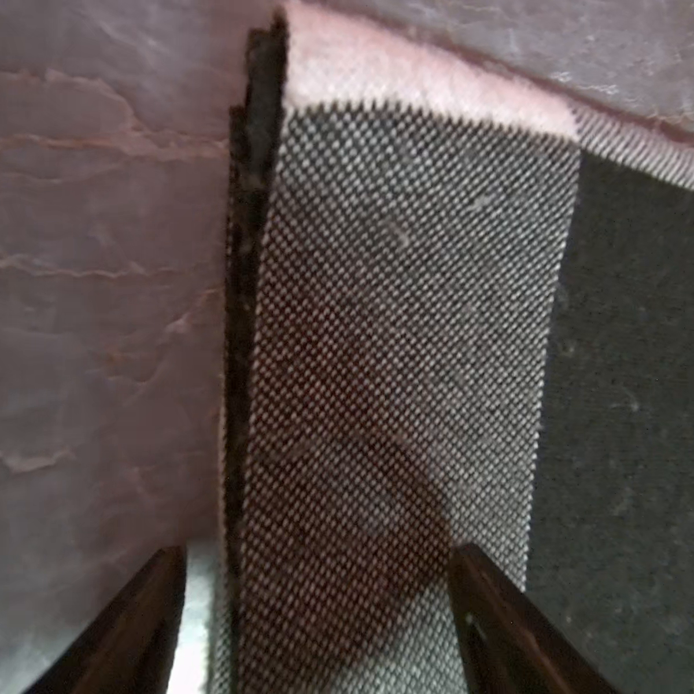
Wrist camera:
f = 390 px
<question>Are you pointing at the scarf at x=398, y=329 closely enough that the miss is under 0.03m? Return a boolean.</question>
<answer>False</answer>
